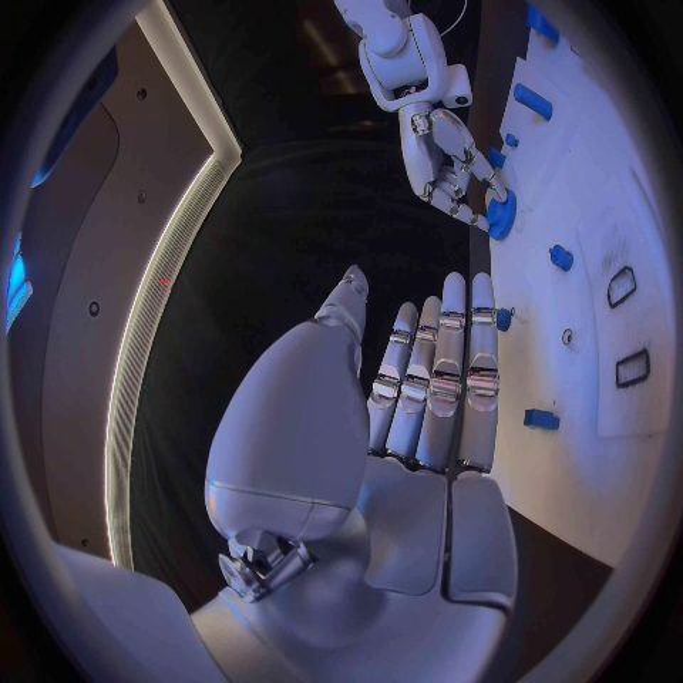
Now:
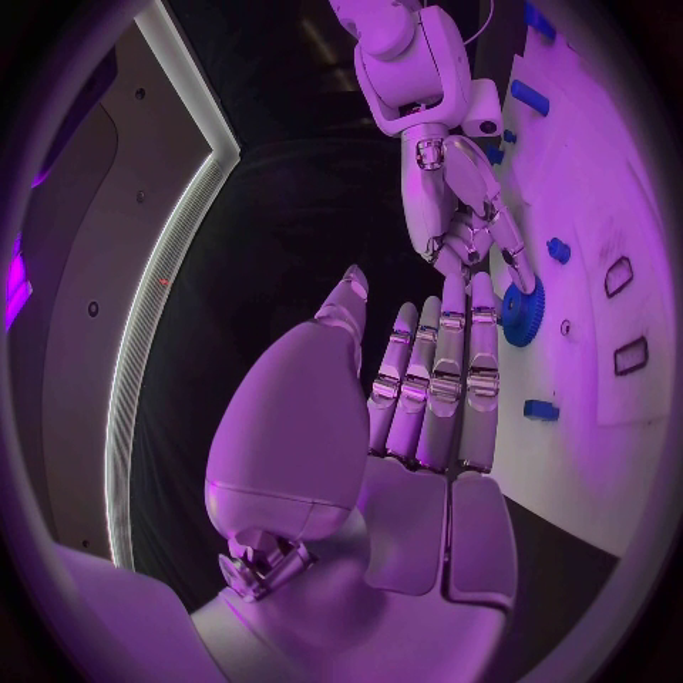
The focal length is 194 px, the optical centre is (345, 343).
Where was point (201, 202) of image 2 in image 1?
[201, 203]
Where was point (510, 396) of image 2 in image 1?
[510, 404]
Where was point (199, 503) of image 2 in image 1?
[199, 503]
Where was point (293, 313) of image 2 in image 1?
[293, 314]
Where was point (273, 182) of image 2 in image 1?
[274, 183]
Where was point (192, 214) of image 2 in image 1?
[193, 214]
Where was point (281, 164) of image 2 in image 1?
[281, 165]
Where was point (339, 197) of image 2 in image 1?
[339, 198]
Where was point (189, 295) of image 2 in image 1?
[190, 296]
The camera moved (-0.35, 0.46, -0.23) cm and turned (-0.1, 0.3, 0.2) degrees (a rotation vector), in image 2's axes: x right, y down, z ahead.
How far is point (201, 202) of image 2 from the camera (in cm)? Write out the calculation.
In image 1: (201, 203)
Lens distortion: too large to triangulate
Depth: about 85.5 cm
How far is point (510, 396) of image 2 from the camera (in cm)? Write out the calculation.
In image 1: (510, 404)
Lens distortion: too large to triangulate
Depth: about 15.3 cm
